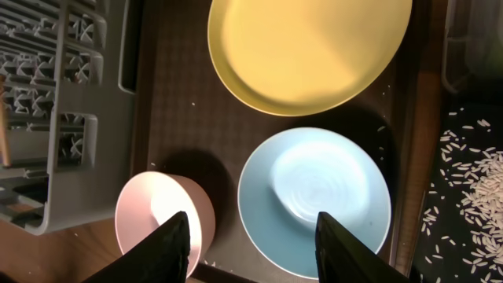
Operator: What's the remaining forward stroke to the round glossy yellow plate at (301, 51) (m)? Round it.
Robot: Something like 0.19m.
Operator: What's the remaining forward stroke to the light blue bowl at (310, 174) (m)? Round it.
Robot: Something like 0.14m.
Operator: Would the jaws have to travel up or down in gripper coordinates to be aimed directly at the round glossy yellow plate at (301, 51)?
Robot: It's up in the gripper's frame.
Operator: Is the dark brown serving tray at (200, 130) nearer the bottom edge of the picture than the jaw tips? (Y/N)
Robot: N.
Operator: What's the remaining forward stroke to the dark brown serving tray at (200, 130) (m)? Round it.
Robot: Something like 0.20m.
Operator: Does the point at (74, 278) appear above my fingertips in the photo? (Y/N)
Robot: N.
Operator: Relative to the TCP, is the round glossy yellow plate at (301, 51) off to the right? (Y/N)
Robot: Y
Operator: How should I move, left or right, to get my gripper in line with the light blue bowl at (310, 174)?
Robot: Easy: right.
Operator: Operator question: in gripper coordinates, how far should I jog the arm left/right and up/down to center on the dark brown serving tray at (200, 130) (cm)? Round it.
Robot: The gripper should go 6cm left and 4cm down.
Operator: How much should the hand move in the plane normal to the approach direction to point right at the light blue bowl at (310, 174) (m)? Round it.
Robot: Move the gripper 0.06m right and 0.06m down.
